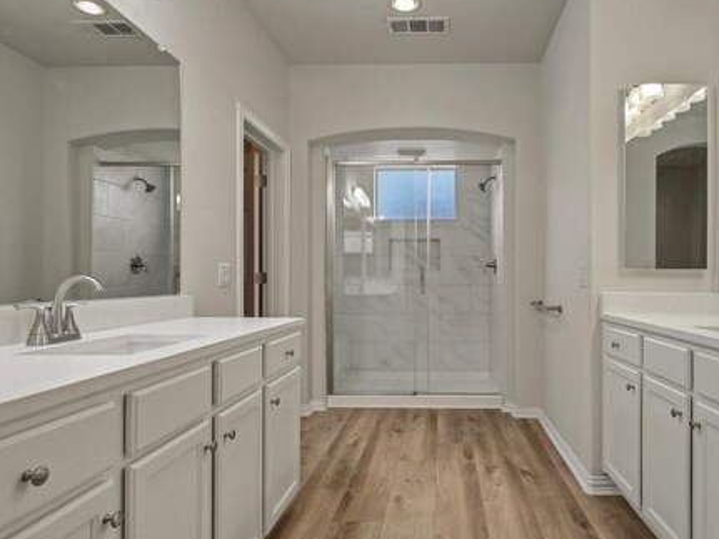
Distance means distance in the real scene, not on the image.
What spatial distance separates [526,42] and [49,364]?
3.36 m

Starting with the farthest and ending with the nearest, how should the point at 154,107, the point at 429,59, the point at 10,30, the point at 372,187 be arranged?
the point at 372,187
the point at 429,59
the point at 154,107
the point at 10,30

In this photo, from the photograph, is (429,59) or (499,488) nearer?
(499,488)

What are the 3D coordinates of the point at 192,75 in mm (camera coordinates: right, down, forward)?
(-748, -889, 2454)

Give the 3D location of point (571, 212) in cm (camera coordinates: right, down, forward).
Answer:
(121, -32, 273)

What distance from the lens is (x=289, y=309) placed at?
152 inches

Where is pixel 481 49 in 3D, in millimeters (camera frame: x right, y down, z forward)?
(874, -1560, 3497)

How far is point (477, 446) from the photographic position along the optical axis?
9.94ft

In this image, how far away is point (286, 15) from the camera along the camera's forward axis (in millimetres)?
3263

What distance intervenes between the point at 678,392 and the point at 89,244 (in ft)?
6.75

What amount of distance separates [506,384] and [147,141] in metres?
2.98

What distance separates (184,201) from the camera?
2361 millimetres

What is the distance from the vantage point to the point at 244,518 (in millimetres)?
1684

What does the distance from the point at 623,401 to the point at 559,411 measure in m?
0.97

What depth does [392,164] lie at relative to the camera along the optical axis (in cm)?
433

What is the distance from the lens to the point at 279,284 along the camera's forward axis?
3.80 metres

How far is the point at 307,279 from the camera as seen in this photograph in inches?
156

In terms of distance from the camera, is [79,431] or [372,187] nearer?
[79,431]

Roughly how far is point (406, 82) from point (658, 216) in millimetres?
2198

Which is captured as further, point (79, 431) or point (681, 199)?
point (681, 199)

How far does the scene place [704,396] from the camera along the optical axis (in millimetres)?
1404

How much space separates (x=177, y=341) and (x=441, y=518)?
1.32 m

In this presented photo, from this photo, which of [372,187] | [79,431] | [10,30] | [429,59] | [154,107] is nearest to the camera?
[79,431]
